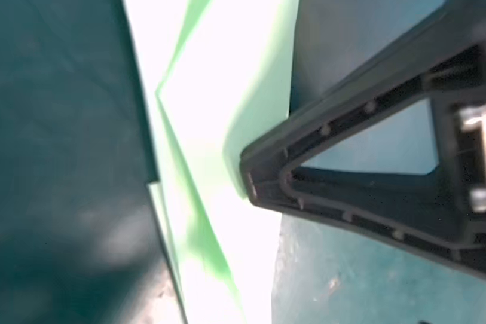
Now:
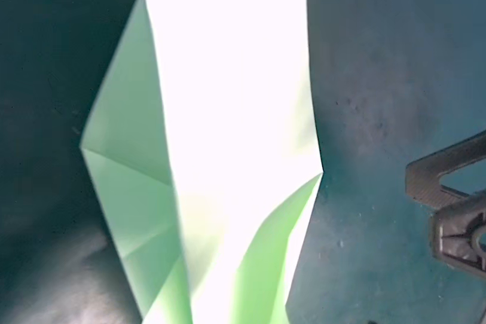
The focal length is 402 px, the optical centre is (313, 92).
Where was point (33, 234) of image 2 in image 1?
[79, 128]
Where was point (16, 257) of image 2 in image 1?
[60, 150]
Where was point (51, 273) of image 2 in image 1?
[96, 173]
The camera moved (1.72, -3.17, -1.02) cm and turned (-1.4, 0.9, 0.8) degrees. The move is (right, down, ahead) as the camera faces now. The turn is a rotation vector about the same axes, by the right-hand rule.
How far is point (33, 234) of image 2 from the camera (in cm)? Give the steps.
In image 1: (79, 128)
Lens distortion: small, but non-square pixels can throw off triangulation
Depth: about 11.8 cm
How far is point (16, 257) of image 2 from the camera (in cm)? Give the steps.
In image 1: (60, 150)
Lens distortion: small, but non-square pixels can throw off triangulation
Depth: about 11.5 cm
